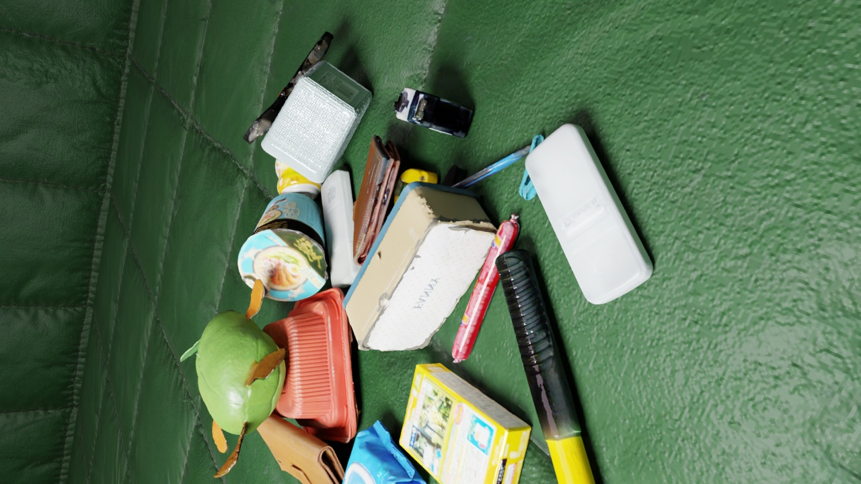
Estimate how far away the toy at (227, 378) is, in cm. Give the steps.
Opposite edges: (259, 279), (216, 477)
True size ~ 24.0 cm
Apparent size = sqrt((259 - 216)**2 + (477 - 279)**2) = 203 px
Focal length ~ 620 px
Distance = focal length * true size / apparent size = 620 * 24.0 / 203 = 73.3 cm
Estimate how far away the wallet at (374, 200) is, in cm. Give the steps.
Opposite edges: (389, 140), (355, 263)
True size ~ 14.1 cm
Apparent size = sqrt((389 - 355)**2 + (263 - 140)**2) = 128 px
Distance = focal length * true size / apparent size = 620 * 14.1 / 128 = 68.3 cm
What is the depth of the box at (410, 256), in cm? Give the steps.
Opposite edges: (462, 189), (374, 350)
True size ~ 17.4 cm
Apparent size = sqrt((462 - 374)**2 + (350 - 189)**2) = 183 px
Distance = focal length * true size / apparent size = 620 * 17.4 / 183 = 59.0 cm
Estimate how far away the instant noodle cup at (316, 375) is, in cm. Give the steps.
Opposite edges: (321, 291), (344, 443)
True size ~ 19.4 cm
Apparent size = sqrt((344 - 321)**2 + (443 - 291)**2) = 154 px
Distance = focal length * true size / apparent size = 620 * 19.4 / 154 = 78.1 cm
